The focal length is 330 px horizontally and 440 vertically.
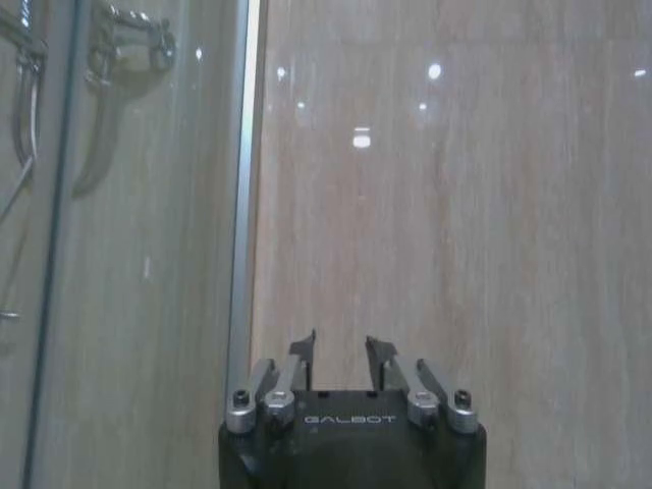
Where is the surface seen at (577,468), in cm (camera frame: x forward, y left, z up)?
(55.2, -42.2, -27.5)

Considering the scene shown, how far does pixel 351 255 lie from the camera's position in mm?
637

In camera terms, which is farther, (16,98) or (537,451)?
(16,98)

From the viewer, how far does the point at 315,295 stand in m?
0.639

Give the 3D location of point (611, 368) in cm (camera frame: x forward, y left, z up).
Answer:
(56.1, -48.9, -15.1)

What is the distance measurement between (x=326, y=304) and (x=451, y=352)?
239 millimetres

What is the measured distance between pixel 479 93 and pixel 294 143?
1.205ft

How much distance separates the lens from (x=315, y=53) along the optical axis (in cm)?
69.4

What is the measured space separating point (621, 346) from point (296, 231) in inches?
23.43

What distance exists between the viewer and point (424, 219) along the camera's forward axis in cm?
62.4

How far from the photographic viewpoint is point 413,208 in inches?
24.73

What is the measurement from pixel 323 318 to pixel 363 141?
0.894 feet

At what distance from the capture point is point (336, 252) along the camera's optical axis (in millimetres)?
641

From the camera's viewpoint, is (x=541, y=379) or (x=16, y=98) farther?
(x=16, y=98)

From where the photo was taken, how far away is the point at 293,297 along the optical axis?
64.5 centimetres

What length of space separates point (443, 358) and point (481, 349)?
67 millimetres

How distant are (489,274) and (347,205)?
279mm

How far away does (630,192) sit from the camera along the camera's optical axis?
579 millimetres

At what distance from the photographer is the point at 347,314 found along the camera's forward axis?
627 millimetres

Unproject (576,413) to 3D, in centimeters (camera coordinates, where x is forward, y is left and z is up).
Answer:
(56.1, -42.8, -20.9)
